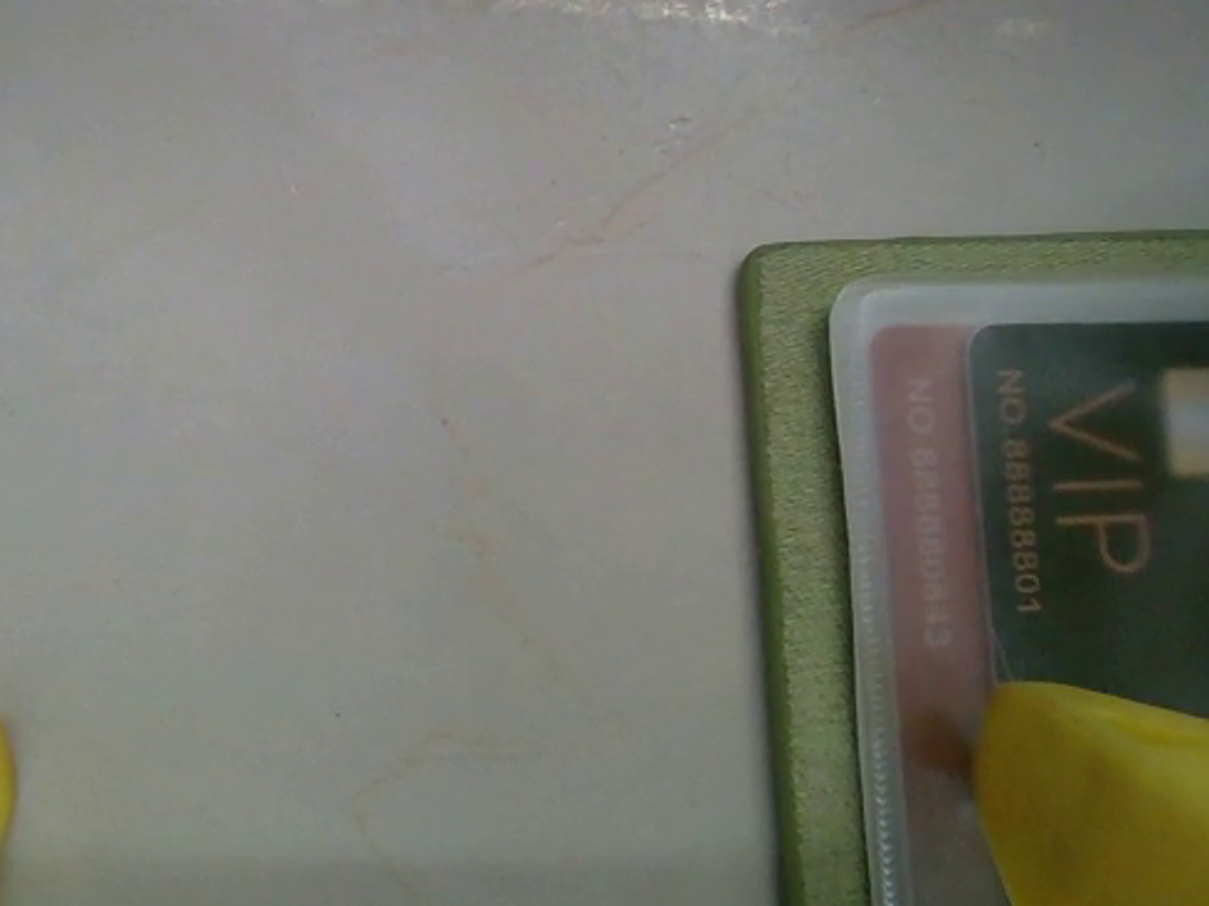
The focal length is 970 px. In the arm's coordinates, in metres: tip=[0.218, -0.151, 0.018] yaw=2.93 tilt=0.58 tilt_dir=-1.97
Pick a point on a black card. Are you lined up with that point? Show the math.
Black card: at (1118, 428)
Where the gripper would land: (478, 722)
Offset right in the picture ≈ 0.067 m
Offset up in the picture ≈ 0.029 m
Picture right, in the arm's axes = (cos(yaw), sin(yaw)) = (cos(2.93), sin(2.93)) = (-0.978, 0.210)
Picture up, in the arm's axes = (-sin(yaw), cos(yaw)) = (-0.210, -0.978)
Move = offset right × picture right + offset up × picture up = 0.067 × (-0.978, 0.210) + 0.029 × (-0.210, -0.978) = (-0.072, -0.014) m
New position = tip + move = (0.218, -0.151) + (-0.072, -0.014) = (0.146, -0.165) m
Distance to move = √((-0.072)² + (-0.014)²) = 0.073 m
Lined up (within 0.02 m)? 0.073 ≥ 0.02, so no
